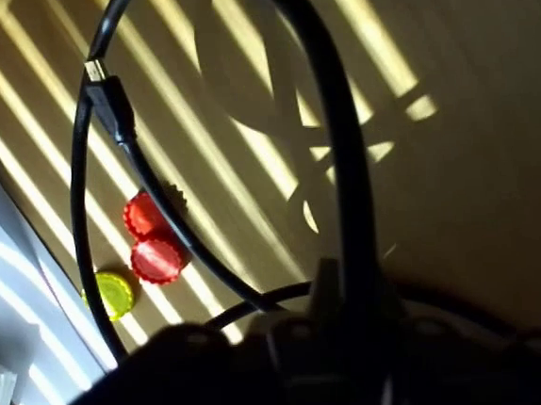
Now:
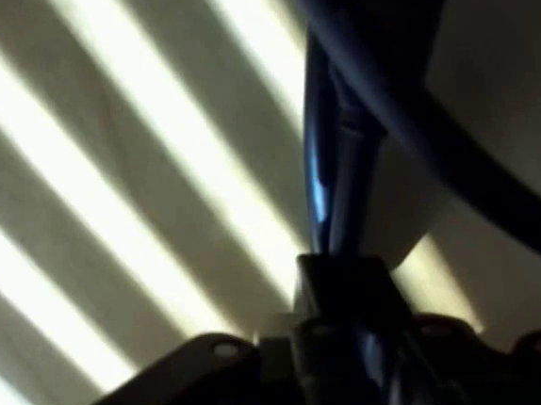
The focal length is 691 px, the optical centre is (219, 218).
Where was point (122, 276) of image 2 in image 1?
[245, 54]
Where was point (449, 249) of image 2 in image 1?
[412, 54]
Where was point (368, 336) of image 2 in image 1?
on the gripper
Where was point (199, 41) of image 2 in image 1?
out of view
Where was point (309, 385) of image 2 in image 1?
on the gripper
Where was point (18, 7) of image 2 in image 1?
out of view
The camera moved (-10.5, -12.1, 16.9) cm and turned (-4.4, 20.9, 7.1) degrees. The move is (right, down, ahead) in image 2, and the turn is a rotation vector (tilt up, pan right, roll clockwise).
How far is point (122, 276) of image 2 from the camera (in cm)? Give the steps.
Match in image 1: (245, 54)
Lens distortion: small
Without the rotation = (245, 54) rotated by (4.4, -20.9, -7.1) degrees = (-44, -1)
Disparity in y = -1 − 276 = -277 px
Pixels from centre = -1 − 218 = -219 px
Depth = (focal length × move down − pixels from centre × move ahead) ÷ disparity = (691 × (-12.1) − (-219) × 16.9) ÷ (-277) = (-8361.1 − (-3701.1)) ÷ (-277) = -4660 ÷ (-277) = 16.8 cm
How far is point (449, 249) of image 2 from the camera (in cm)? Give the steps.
Match in image 1: (412, 54)
Lens distortion: small
Without the rotation = (412, 54) rotated by (4.4, -20.9, -7.1) degrees = (132, -5)
Disparity in x = 132 − 449 = -317 px
Pixels from centre = 132 − 219 = -87 px
Depth = (focal length × move right − pixels from centre × move ahead) ÷ disparity = (691 × (-10.5) − (-87) × 16.9) ÷ (-317) = (-7255.5 − (-1470.3)) ÷ (-317) = -5785.2 ÷ (-317) = 18.2 cm
